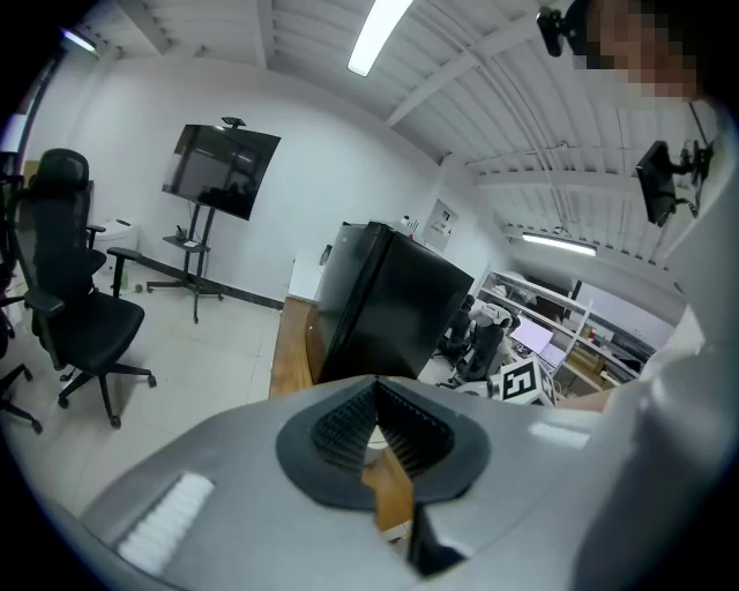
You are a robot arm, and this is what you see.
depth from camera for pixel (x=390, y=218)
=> 6.9 ft.
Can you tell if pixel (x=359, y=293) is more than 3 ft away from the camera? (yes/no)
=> No.
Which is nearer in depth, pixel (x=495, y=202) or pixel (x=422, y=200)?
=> Pixel (x=422, y=200).
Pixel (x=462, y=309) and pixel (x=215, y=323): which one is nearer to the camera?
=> Pixel (x=215, y=323).
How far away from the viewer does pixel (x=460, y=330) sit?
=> 8.0 ft.
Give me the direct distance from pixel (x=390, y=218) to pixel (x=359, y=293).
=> 6.5 ft.
